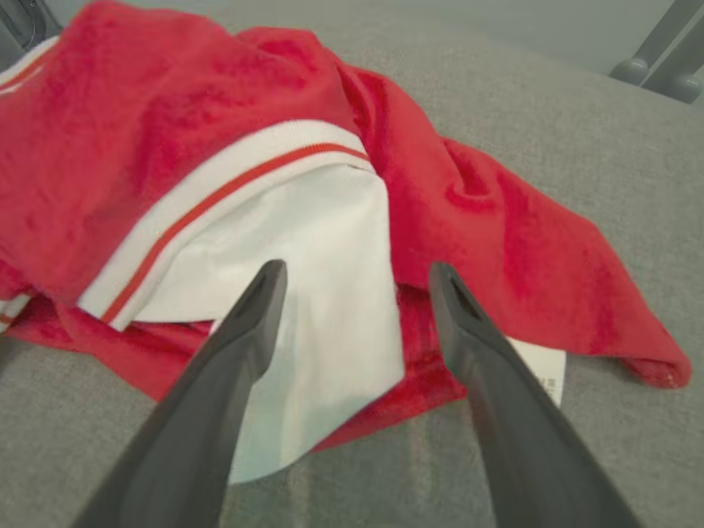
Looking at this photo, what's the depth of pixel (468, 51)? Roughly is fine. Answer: roughly 10 inches
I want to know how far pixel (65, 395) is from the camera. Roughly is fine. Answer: roughly 5 inches
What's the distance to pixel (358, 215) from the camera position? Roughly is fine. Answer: roughly 5 inches
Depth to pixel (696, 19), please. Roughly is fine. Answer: roughly 15 inches
